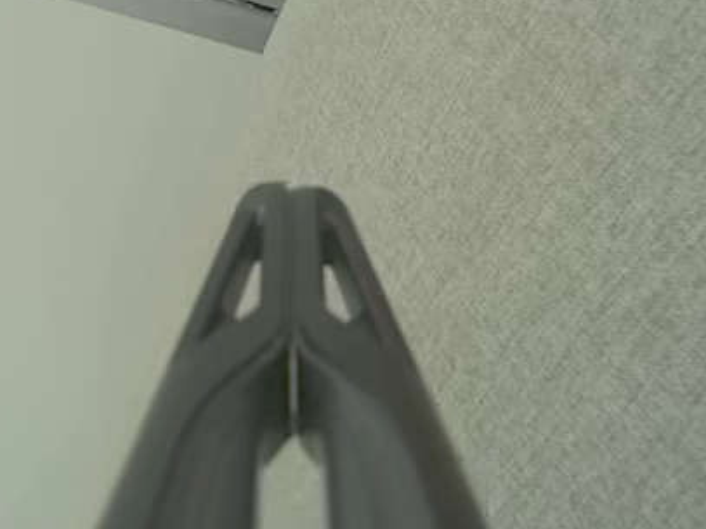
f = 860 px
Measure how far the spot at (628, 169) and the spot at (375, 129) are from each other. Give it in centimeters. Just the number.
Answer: 11.5
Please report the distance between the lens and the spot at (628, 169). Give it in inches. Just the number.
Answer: 7.4
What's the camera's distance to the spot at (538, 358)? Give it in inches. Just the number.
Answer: 8.1
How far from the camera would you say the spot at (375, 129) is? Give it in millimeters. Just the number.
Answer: 287
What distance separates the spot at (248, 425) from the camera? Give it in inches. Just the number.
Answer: 3.0
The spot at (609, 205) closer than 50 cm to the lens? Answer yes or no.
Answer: Yes
